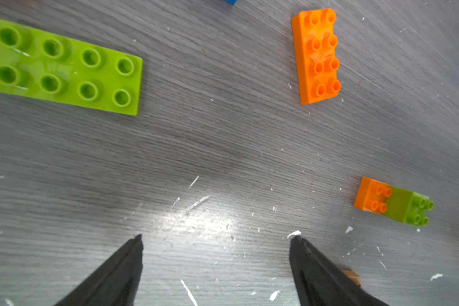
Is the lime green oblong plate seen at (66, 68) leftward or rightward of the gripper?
Left.

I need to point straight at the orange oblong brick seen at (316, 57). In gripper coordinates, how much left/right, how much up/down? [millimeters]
81 millimeters to the right, 88 millimeters up.

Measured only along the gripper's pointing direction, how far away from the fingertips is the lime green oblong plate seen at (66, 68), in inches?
1.4 inches.

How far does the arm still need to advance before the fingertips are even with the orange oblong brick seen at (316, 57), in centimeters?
9.1 centimeters.

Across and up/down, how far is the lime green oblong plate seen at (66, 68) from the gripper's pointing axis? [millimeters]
75 millimeters to the left, 83 millimeters up.

